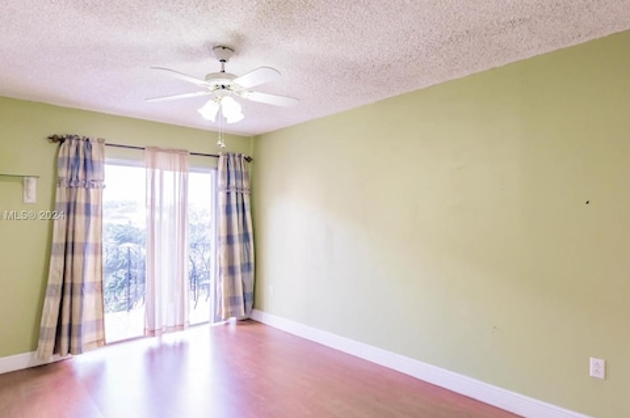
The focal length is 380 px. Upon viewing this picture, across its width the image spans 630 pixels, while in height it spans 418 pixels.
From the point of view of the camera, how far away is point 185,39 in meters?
2.37

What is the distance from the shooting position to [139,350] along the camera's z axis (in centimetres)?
392

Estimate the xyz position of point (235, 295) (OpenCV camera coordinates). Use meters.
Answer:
(-1.03, 1.12, 4.93)

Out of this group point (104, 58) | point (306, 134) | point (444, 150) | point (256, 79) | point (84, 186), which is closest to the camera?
point (256, 79)

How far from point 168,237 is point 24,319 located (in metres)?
1.51

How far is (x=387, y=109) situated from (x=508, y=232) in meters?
1.56

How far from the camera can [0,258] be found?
3.46 m

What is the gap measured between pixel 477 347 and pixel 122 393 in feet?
9.11

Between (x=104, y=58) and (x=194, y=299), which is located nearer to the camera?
(x=104, y=58)

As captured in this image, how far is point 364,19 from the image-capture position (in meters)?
2.15

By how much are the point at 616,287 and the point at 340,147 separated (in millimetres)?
2619

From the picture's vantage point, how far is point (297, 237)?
460 cm

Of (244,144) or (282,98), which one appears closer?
(282,98)

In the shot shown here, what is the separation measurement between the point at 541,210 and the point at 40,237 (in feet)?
14.1

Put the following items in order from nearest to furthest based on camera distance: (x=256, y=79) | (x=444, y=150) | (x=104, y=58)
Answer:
(x=256, y=79) → (x=104, y=58) → (x=444, y=150)

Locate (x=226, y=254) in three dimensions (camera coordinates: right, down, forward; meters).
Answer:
(-1.13, 0.59, 4.86)

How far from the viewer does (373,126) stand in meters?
3.74

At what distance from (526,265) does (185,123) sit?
3.82m

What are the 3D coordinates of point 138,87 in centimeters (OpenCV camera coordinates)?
(-149, -102, 325)

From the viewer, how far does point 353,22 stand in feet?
7.19

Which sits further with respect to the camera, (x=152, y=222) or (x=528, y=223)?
(x=152, y=222)

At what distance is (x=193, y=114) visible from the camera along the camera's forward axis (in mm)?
4134

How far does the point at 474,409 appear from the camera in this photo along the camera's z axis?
2.75m
